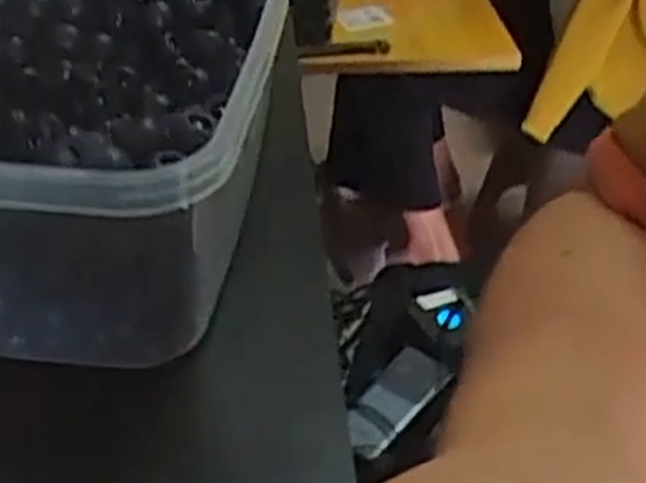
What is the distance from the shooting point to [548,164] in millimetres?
1202

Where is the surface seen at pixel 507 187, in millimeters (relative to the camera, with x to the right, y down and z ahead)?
(291, -84, 1566)

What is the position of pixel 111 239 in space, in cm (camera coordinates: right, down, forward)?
(-6.3, -0.1, 28.6)

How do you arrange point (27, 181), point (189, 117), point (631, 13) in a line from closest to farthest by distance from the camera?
1. point (27, 181)
2. point (189, 117)
3. point (631, 13)

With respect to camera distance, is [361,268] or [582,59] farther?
[361,268]

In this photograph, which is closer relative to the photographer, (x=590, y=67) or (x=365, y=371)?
(x=365, y=371)

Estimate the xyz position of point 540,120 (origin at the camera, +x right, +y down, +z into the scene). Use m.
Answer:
(0.256, -0.142, 1.179)

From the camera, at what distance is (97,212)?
0.275 metres

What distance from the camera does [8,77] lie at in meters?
0.365

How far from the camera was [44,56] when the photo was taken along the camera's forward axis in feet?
1.228

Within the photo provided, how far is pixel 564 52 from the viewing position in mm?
1121

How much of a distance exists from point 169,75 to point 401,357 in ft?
1.755

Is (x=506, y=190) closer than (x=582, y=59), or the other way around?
(x=582, y=59)

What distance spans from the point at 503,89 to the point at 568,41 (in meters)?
0.243

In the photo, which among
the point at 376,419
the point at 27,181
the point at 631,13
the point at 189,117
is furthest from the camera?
the point at 631,13

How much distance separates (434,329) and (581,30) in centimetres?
41.0

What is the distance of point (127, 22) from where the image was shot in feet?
1.289

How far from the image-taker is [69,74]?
0.374m

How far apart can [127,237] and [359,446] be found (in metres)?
0.543

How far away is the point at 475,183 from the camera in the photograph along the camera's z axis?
1.683 meters

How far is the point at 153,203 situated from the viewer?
0.274 m

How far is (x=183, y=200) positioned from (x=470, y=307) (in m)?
0.703

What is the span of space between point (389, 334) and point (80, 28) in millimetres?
574
